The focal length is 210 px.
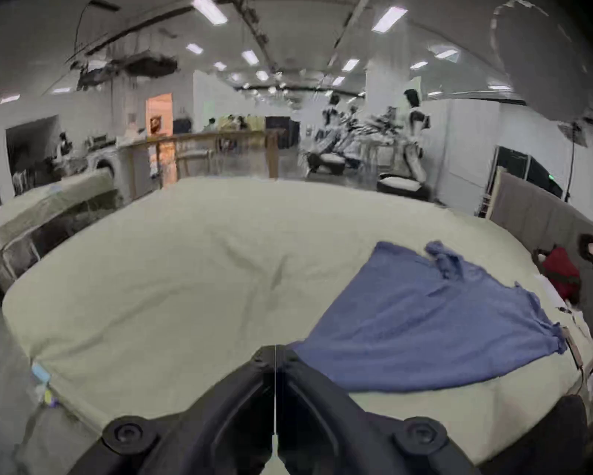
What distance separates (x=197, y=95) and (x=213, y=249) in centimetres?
739.8

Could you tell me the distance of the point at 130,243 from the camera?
17.14 inches

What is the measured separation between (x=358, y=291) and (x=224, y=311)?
227mm

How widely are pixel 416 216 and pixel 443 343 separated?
656 millimetres

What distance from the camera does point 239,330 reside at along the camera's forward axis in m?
0.260

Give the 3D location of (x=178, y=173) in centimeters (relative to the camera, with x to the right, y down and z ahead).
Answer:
(-173.7, -99.9, 274.5)

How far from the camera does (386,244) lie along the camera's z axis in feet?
1.650

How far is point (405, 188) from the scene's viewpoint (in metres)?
2.365

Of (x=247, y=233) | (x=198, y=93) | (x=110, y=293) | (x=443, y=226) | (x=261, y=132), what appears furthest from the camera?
(x=198, y=93)

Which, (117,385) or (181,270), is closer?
(117,385)

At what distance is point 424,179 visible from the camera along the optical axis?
7.948ft

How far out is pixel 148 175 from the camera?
7.169ft

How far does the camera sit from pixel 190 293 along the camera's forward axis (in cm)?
31.1

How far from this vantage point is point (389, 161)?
4.625 metres

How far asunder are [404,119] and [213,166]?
2.898 metres

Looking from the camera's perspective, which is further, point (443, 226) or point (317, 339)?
point (443, 226)

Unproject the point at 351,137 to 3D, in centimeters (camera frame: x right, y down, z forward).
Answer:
(135.2, -241.9, 464.3)

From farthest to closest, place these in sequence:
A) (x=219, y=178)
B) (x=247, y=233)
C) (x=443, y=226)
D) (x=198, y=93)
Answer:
1. (x=198, y=93)
2. (x=219, y=178)
3. (x=443, y=226)
4. (x=247, y=233)

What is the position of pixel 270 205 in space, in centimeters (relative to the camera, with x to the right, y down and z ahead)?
(-9.1, -11.3, 72.7)

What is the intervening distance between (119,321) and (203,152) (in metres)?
2.977

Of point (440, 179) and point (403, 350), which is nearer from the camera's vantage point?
point (403, 350)

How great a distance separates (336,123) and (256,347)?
12.930 feet

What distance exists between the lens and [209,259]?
40.4 centimetres
